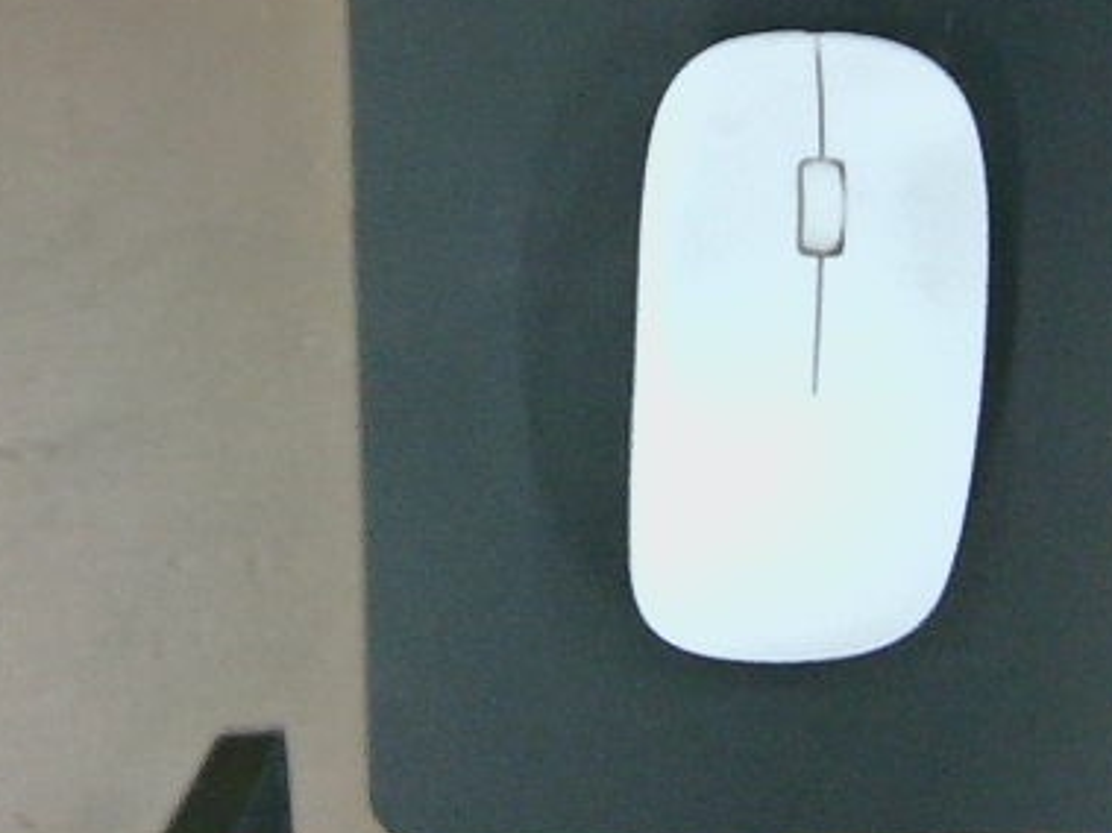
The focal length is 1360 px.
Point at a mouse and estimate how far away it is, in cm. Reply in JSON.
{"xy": [814, 174], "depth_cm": 21.7}
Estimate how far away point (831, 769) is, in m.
0.27
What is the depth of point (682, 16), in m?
0.23
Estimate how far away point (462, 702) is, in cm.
25.9
